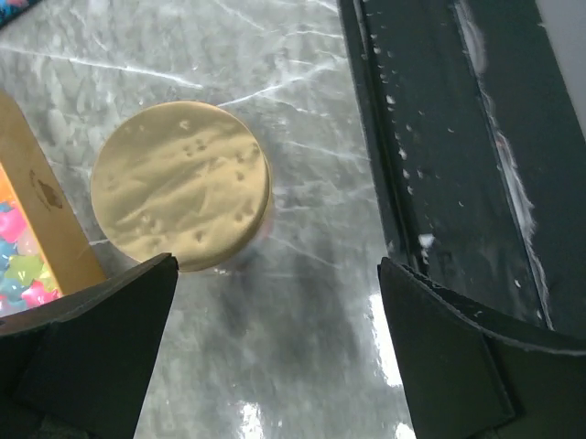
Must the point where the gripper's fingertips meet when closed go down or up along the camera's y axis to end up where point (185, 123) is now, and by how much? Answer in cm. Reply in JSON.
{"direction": "up", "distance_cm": 6.5}

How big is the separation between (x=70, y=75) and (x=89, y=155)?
64 mm

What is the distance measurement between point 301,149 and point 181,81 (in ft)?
0.319

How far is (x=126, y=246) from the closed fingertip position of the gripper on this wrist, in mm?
70

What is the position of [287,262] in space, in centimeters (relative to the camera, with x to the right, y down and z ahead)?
(-0.3, 2.5, 22.4)

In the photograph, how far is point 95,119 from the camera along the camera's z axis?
245 millimetres

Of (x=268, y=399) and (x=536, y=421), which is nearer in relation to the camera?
(x=536, y=421)

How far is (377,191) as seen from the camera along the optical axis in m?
0.231

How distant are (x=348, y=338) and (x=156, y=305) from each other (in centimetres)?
12.7

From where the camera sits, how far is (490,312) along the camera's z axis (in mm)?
89

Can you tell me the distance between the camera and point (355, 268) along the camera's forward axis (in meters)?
0.223

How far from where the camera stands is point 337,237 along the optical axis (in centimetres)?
22.6

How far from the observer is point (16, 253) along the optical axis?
0.220m

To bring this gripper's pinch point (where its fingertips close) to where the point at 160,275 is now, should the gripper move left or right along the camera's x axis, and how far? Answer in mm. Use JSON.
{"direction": "left", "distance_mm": 43}

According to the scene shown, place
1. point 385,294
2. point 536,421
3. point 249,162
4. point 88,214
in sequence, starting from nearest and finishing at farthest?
point 536,421, point 385,294, point 249,162, point 88,214

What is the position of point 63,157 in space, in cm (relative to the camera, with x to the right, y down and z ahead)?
(-15.5, -4.4, 24.1)

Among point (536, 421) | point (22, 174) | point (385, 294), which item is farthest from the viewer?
point (22, 174)

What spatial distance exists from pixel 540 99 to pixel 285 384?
0.244 meters

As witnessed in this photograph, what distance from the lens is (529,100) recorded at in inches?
9.14

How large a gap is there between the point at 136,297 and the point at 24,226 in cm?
16.3

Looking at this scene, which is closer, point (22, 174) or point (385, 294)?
point (385, 294)

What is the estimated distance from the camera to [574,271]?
21.2cm

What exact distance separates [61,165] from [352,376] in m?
0.233

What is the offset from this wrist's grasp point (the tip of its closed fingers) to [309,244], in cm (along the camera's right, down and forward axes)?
(1.7, -0.3, 7.7)

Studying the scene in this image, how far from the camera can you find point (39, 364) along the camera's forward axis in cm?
7.0

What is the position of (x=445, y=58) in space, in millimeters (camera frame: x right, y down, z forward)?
(105, -112, 243)

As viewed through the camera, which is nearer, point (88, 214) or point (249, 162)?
point (249, 162)
